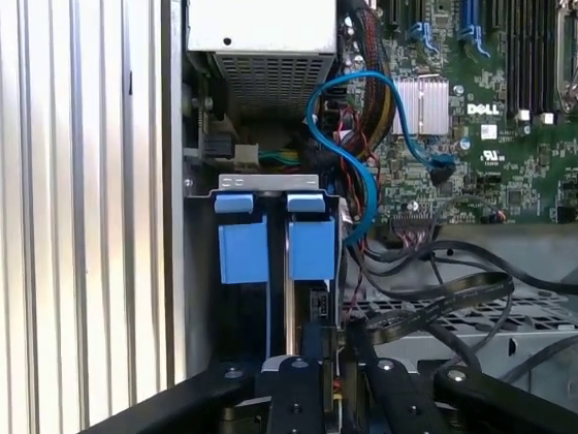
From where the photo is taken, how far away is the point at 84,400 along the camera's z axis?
13.04 inches

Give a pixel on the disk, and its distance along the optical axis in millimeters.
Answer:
(311, 250), 183 millimeters

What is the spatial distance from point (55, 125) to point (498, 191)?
1.170 feet

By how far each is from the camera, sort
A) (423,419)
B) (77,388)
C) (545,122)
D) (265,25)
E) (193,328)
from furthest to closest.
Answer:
(77,388) > (545,122) > (193,328) > (265,25) > (423,419)

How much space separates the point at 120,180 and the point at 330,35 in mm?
222

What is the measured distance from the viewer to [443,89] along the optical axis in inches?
12.34

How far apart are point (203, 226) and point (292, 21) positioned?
0.098 metres

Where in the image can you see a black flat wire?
[455, 295]

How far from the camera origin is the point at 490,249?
341 millimetres

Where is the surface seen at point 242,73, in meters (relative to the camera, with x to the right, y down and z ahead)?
(-0.023, -0.069, 0.198)

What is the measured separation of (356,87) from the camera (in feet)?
0.989

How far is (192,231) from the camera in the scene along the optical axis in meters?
0.178

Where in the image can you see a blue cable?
[314,122]

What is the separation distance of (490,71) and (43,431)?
458 millimetres

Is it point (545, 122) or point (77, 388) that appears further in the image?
point (77, 388)

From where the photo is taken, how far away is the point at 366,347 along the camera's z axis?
126mm

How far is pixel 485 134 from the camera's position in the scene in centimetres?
32.2

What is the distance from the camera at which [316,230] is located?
0.601 ft

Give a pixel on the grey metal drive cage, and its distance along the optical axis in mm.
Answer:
(270,181), 181 mm

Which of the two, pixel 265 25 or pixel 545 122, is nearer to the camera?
pixel 265 25

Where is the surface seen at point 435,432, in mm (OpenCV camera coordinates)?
(28, 41, 78)
